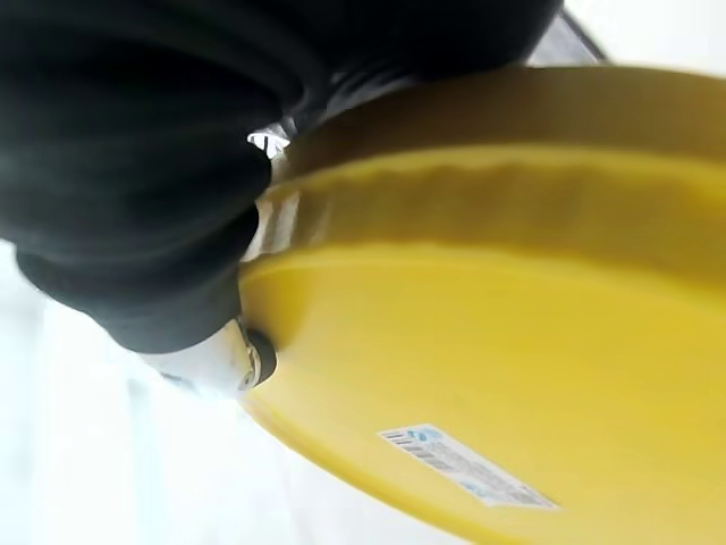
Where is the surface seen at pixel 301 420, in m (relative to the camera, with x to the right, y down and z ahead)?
(-0.023, 0.063, 0.174)

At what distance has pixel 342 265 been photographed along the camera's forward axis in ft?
0.247

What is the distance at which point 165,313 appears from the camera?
0.069 m

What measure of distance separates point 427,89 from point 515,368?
0.066 metres

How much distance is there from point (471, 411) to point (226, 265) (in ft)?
0.289

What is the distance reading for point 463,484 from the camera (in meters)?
0.163

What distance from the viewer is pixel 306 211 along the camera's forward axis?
75 mm

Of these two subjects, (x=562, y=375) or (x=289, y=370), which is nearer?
(x=562, y=375)

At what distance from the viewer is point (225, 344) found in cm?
9.2

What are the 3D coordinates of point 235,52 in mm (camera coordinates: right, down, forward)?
(-14, -29, 44)

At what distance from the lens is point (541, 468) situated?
0.127 meters

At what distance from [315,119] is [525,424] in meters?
0.103

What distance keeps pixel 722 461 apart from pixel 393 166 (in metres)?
0.118

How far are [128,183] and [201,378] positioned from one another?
65 mm

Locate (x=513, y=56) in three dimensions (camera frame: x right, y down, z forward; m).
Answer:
(0.029, -0.042, 0.064)

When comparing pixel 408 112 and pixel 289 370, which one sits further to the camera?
pixel 289 370

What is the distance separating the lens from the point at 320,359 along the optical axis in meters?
0.123

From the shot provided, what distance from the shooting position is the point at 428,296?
0.263 feet

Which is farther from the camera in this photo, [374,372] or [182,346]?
[374,372]

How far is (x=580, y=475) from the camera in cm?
12.3

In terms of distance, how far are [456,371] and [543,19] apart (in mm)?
79

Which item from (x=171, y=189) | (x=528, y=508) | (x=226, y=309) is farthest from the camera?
(x=528, y=508)

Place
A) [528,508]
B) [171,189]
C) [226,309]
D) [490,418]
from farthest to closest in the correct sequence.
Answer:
1. [528,508]
2. [490,418]
3. [226,309]
4. [171,189]
